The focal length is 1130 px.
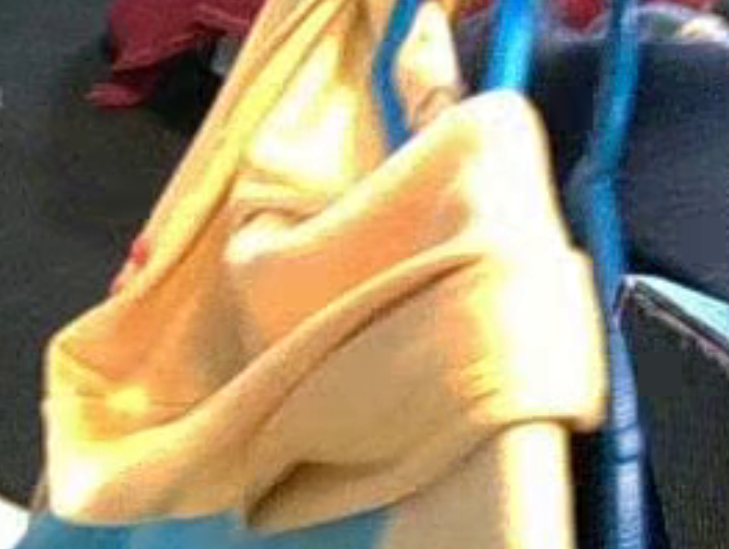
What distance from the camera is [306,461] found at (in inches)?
7.31

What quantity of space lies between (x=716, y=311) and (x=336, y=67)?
159 mm

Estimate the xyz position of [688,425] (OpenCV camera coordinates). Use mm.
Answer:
(28, 13, 106)

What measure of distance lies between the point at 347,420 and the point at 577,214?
4.5 cm

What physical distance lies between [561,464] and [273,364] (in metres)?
0.057

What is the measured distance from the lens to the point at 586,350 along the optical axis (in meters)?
0.144

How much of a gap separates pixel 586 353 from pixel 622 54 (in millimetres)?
62

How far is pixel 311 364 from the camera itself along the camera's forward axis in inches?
6.92

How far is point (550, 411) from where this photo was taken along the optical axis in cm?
13.8

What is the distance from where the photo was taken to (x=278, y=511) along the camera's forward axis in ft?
0.659

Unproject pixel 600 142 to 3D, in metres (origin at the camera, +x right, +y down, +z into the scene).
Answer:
(0.035, -0.021, 0.176)

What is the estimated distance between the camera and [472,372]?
0.475 ft

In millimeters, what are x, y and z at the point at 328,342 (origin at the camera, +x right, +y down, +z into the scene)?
(-6, 10, 170)

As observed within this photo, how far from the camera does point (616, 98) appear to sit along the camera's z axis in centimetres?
18.0

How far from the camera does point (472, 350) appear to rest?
14.6 cm

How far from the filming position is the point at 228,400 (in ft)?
0.651

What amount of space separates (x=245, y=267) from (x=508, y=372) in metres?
0.080

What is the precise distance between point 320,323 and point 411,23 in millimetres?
93

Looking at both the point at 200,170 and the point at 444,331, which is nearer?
the point at 444,331
